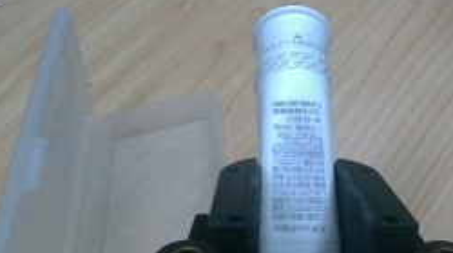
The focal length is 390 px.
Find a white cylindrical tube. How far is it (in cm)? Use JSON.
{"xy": [296, 158], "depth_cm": 10.1}
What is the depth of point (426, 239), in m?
0.170
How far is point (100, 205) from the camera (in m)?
0.214
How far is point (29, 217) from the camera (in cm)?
12.4
